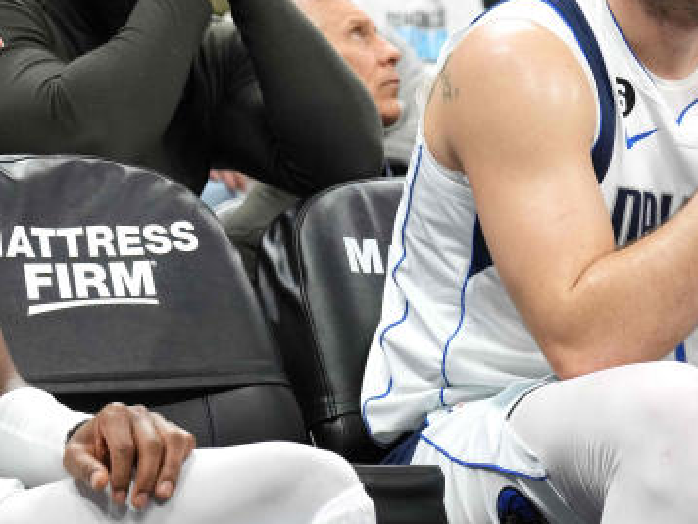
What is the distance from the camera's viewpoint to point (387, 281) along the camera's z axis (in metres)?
6.91

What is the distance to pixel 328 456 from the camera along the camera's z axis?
5.46m

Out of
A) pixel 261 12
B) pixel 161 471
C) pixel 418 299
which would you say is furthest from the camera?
pixel 261 12

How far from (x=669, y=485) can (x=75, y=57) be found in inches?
111

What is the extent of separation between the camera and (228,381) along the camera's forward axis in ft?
22.4

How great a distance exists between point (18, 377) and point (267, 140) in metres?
2.00

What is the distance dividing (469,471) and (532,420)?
314mm

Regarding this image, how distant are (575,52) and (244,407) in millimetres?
841

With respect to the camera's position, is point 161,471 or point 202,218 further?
point 202,218

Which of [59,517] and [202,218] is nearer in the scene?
[59,517]

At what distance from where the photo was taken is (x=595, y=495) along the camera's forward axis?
18.7 feet

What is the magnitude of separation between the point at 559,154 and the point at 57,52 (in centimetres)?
207

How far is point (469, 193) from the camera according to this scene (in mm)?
6463

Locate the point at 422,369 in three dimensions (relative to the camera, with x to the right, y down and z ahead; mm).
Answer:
(104, 152, 6617)

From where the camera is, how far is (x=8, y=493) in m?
5.76

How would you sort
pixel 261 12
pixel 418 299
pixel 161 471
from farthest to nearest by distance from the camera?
pixel 261 12 → pixel 418 299 → pixel 161 471

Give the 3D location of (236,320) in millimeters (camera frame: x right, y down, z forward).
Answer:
(-167, 87, 6936)

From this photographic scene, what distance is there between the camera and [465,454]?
6170 mm

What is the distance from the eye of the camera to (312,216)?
7333 mm

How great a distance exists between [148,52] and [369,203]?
0.46 meters

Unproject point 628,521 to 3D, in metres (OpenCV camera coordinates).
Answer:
(0.33, 0.30, 5.48)

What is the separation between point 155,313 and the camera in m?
6.86
